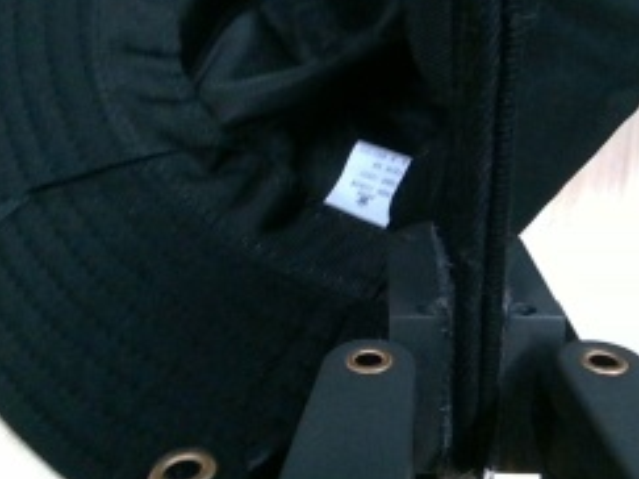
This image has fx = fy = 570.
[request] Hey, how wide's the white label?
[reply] Approx. 0.7 inches.
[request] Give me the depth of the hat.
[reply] Approx. 6.9 inches.
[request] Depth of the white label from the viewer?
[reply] Approx. 7.4 inches.
